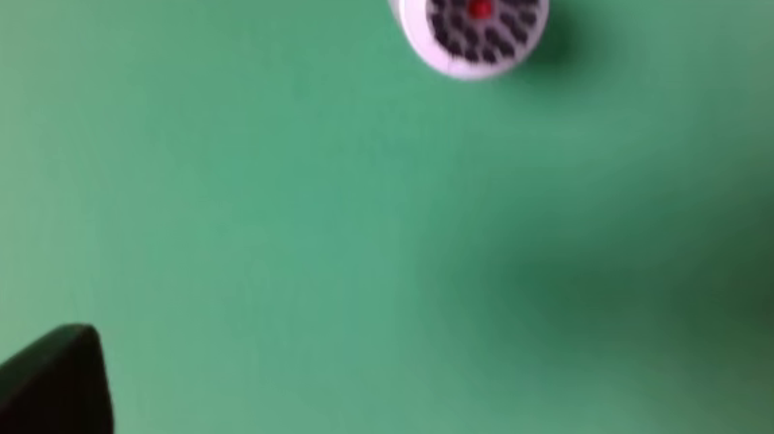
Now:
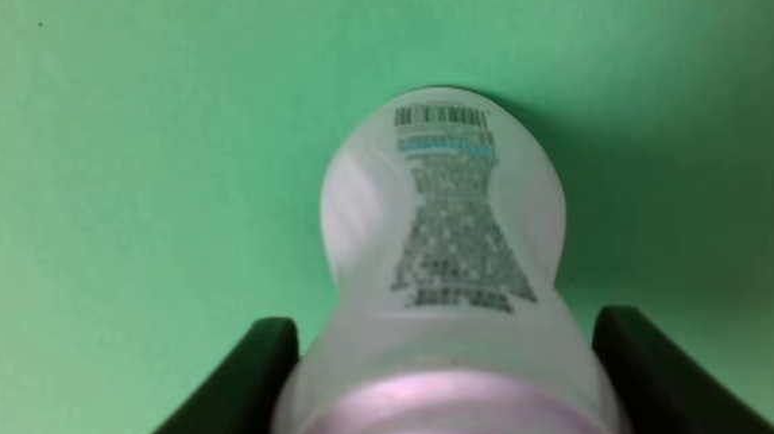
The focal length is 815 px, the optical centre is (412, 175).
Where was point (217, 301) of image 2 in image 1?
[299, 75]
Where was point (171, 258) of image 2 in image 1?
[277, 42]
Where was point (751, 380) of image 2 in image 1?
[618, 174]
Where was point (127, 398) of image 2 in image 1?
[229, 135]
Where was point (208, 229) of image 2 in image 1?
[303, 26]
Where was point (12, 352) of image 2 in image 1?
[163, 92]
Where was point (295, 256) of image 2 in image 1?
[352, 52]
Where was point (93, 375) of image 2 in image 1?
[211, 116]
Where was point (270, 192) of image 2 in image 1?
[344, 7]
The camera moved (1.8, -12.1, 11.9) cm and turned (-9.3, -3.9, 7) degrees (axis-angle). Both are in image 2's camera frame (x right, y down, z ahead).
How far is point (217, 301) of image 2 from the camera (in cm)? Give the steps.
In image 1: (299, 75)
Lens distortion: small
Corrected for the turn = (299, 75) rotated by (9.3, 3.9, -7) degrees = (333, -50)
Disparity in y = -50 − 301 = -351 px
Pixels from centre = -50 − 175 = -225 px
Depth = (focal length × move down − pixels from centre × move ahead) ÷ disparity = (815 × (-12.1) − (-225) × 11.9) ÷ (-351) = (-9861.5 − (-2677.5)) ÷ (-351) = -7184 ÷ (-351) = 20.5 cm
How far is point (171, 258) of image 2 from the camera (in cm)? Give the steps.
In image 1: (277, 42)
Lens distortion: small
Corrected for the turn = (277, 42) rotated by (9.3, 3.9, -7) degrees = (305, -82)
Disparity in y = -82 − 258 = -340 px
Pixels from centre = -82 − 175 = -257 px
Depth = (focal length × move down − pixels from centre × move ahead) ÷ disparity = (815 × (-12.1) − (-257) × 11.9) ÷ (-340) = (-9861.5 − (-3058.3)) ÷ (-340) = -6803.2 ÷ (-340) = 20.0 cm
